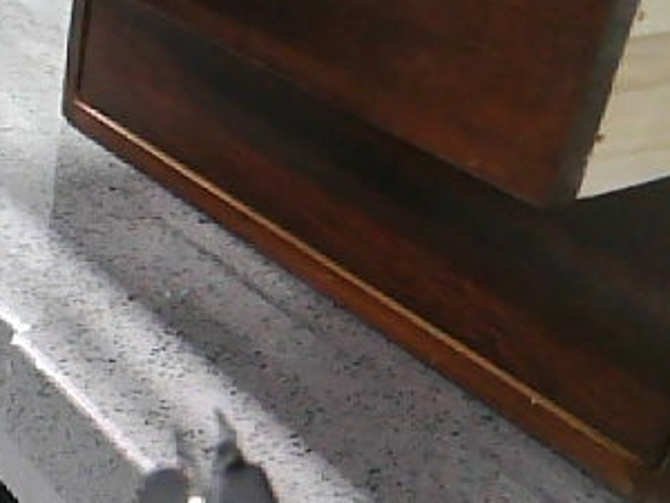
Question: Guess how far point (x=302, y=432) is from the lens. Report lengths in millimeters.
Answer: 336 millimeters

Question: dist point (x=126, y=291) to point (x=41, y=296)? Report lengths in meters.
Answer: 0.032 meters

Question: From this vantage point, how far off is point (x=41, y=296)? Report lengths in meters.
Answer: 0.377 meters

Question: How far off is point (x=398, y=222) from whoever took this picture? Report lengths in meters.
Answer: 0.388 meters

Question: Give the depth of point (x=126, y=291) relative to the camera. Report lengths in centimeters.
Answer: 39.3 centimeters

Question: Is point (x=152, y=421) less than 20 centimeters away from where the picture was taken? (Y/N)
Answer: N

